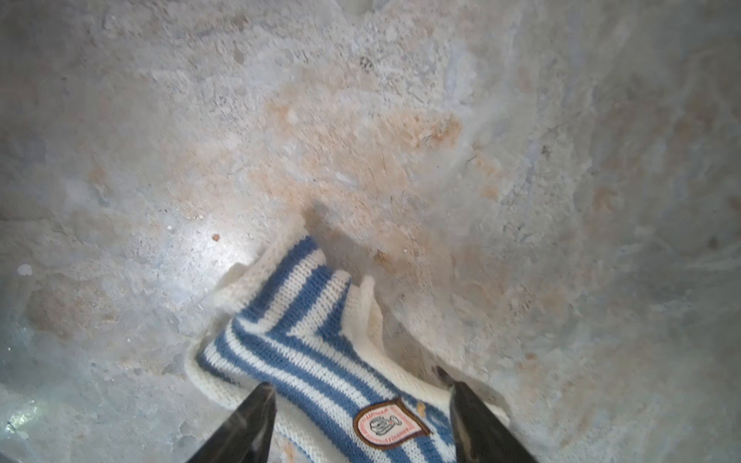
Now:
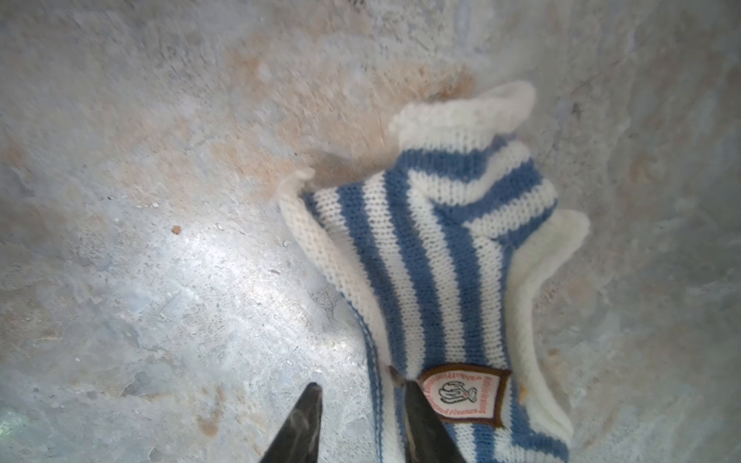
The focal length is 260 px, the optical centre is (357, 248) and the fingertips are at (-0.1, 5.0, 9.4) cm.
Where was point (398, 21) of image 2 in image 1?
[399, 80]
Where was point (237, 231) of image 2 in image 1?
[264, 240]
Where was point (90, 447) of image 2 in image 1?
[132, 417]
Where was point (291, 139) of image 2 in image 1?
[311, 168]
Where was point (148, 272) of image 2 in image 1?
[191, 271]
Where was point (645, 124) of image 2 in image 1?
[604, 164]
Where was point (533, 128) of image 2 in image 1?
[509, 165]
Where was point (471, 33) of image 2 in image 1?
[457, 90]
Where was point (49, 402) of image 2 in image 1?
[103, 375]
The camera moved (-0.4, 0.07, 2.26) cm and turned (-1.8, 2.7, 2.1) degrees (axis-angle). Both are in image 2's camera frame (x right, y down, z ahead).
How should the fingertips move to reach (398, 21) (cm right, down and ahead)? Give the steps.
In image 1: (399, 80)
Lens distortion: small
Without the rotation = (399, 80) rotated by (1.8, -2.7, -2.1) degrees = (381, 68)
Parallax in y = 68 - 21 = 47 px
Pixels from centre = 68 - 248 = -180 px
Depth = (focal length * move down - pixels from centre * move ahead) / parallax = (260 * 0.07 - (-180) * 2.26) / 47 = (18.2 - (-406.8)) / 47 = 425 / 47 = 9.0 cm
Right of the camera ~ 1.4 cm
Down from the camera ~ -7.4 cm
Offset = (right, down, depth) - fingertips = (1.4, -7.4, 9.0) - (-0.1, 5.0, 9.4) = (1.5, -12.4, -0.4) cm
Between the fingers? no
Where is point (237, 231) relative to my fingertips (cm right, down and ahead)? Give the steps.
In image 1: (264, 240)
Lens distortion: small
Without the rotation = (264, 240) rotated by (1.8, -2.7, -2.1) degrees = (249, 235)
Parallax in x = 249 - 237 = 12 px
Pixels from centre = 249 - 357 = -108 px
Depth = (focal length * move right - pixels from centre * move ahead) / parallax = (260 * (-0.4) - (-108) * 2.26) / 12 = (-104 - (-244.08)) / 12 = 140.08 / 12 = 11.7 cm
Right of the camera = (x - centre x) * depth / focal length = (237 - 357) * 11.7 / 260 = -5.4 cm
Down from the camera = (y - centre y) * depth / focal length = (231 - 248) * 11.7 / 260 = -0.8 cm
Offset = (right, down, depth) - fingertips = (-5.4, -0.8, 11.7) - (-0.1, 5.0, 9.4) = (-5.3, -5.8, 2.3) cm
Between the fingers? no
